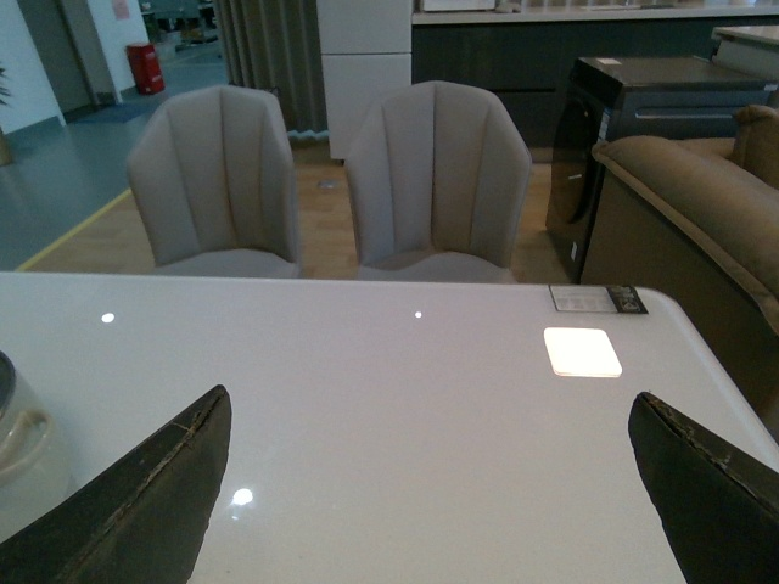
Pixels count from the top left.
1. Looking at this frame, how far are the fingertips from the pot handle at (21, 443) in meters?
0.423
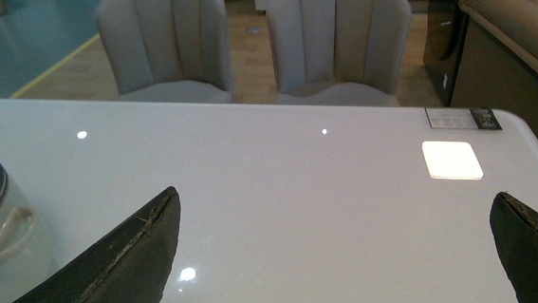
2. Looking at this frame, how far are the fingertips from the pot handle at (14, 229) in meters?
0.429
